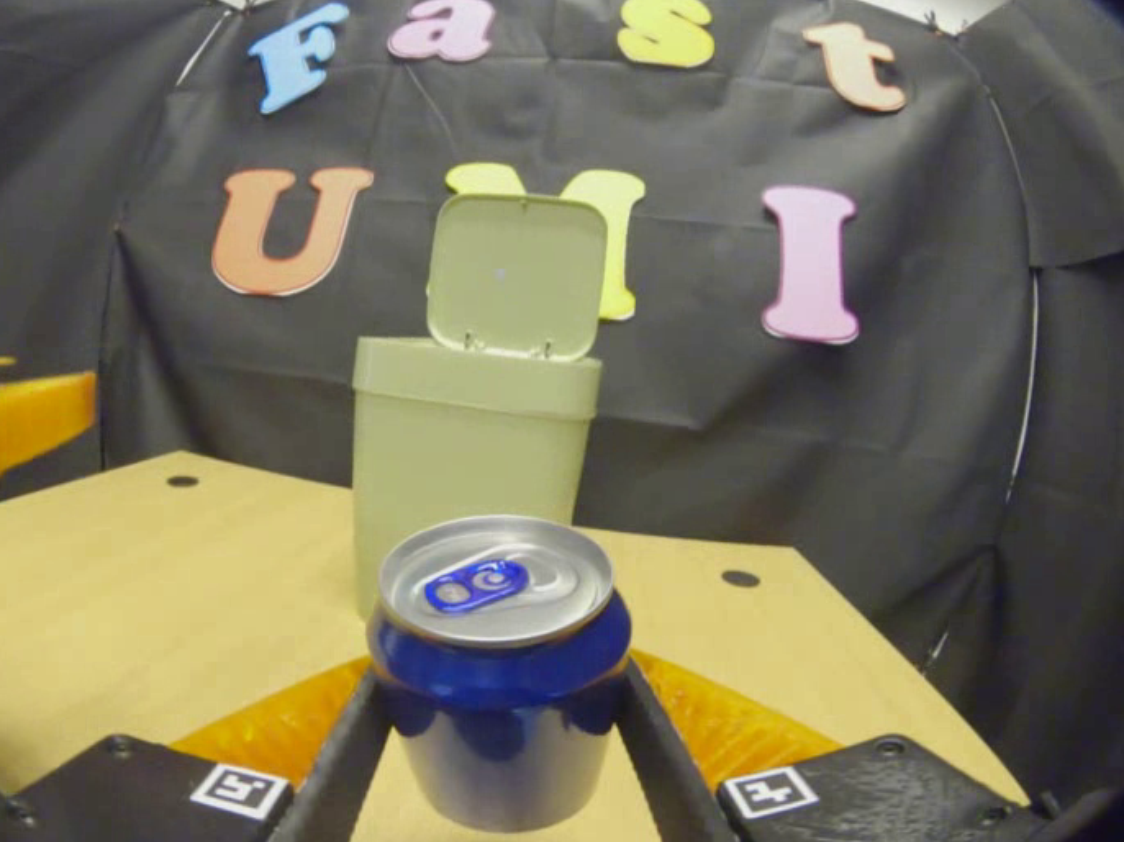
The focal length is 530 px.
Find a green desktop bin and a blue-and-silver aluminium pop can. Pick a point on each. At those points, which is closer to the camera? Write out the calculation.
Green desktop bin: at (479, 393), depth ≈ 39.0 cm
Blue-and-silver aluminium pop can: at (500, 615), depth ≈ 9.9 cm
Comparison: 9.9 < 39.0
Closer to the camera: blue-and-silver aluminium pop can
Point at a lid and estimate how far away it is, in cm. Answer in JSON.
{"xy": [515, 284], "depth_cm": 55.1}
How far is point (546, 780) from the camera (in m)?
0.103
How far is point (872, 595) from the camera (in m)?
0.735
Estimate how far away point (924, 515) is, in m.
0.693
